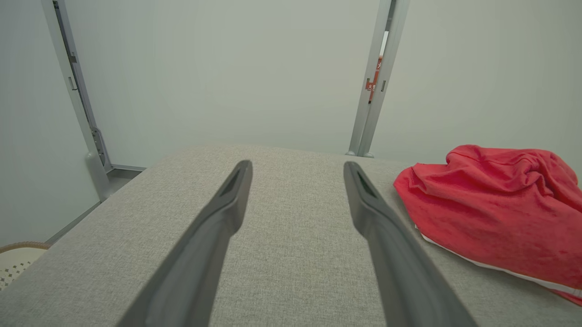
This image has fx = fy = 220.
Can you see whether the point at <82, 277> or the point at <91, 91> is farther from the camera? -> The point at <91, 91>, it's more distant.
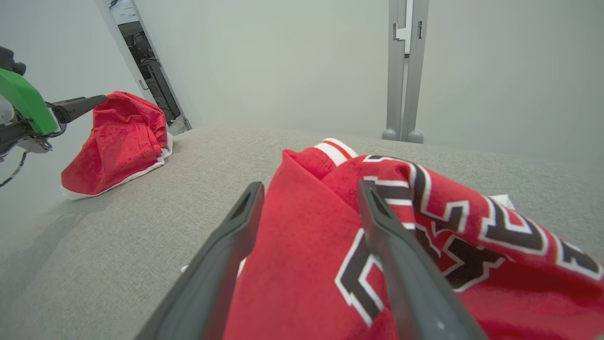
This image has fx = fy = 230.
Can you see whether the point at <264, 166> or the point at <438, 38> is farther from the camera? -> The point at <438, 38>, it's more distant.
